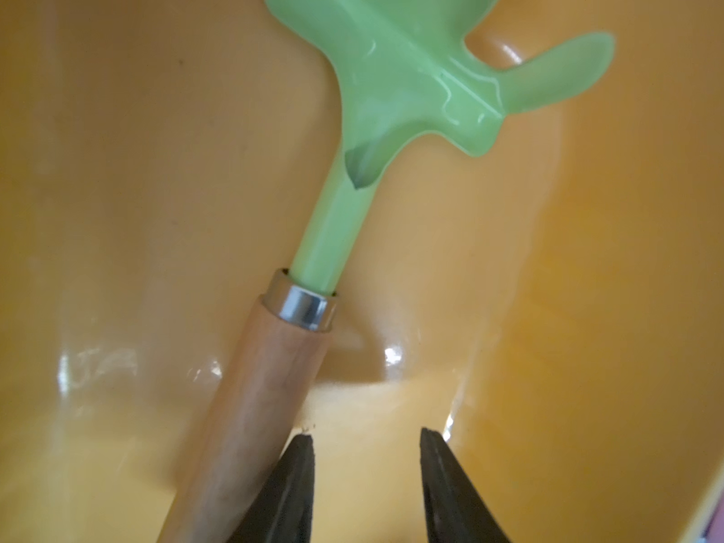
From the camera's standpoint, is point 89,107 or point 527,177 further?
point 527,177

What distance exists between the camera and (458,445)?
0.389 feet

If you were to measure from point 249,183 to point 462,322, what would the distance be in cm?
7.8

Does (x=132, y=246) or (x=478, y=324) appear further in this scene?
(x=478, y=324)

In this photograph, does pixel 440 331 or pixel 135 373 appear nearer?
pixel 135 373

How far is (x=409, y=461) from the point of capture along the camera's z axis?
0.12 meters

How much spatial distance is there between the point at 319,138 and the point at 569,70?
0.219 ft

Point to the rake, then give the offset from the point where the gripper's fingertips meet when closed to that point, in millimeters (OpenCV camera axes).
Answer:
[268,377], offset (-21, -28, -24)

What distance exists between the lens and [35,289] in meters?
0.07

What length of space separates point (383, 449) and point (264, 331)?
0.07 meters

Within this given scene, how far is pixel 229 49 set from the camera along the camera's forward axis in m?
0.07

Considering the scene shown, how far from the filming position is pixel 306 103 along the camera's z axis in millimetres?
76

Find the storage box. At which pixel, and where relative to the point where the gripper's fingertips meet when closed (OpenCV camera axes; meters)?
[52, 198], offset (-0.067, -0.066, -0.029)

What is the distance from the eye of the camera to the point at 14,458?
0.08 m

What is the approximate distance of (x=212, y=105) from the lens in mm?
71

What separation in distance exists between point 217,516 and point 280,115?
92 millimetres

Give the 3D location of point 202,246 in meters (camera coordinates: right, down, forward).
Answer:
(-0.041, -0.006, 0.078)

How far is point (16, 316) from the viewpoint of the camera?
7.1 cm

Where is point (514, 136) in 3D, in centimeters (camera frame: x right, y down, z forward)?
(4.6, -3.8, 9.2)
